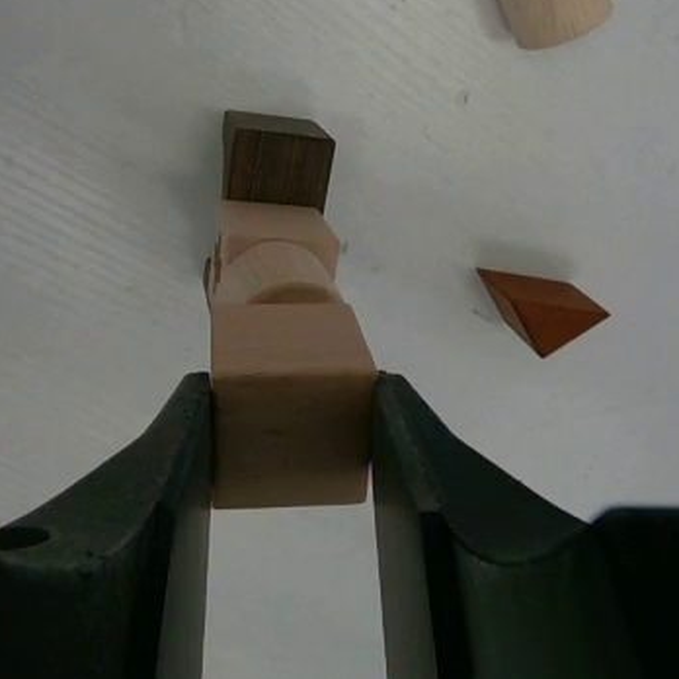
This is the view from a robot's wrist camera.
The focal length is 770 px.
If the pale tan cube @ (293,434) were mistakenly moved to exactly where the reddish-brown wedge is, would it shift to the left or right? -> right
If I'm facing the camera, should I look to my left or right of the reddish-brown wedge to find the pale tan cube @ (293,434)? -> right
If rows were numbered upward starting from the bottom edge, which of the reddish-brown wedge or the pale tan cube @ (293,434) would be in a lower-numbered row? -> the pale tan cube
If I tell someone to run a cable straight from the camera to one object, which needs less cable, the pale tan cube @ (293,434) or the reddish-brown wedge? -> the pale tan cube
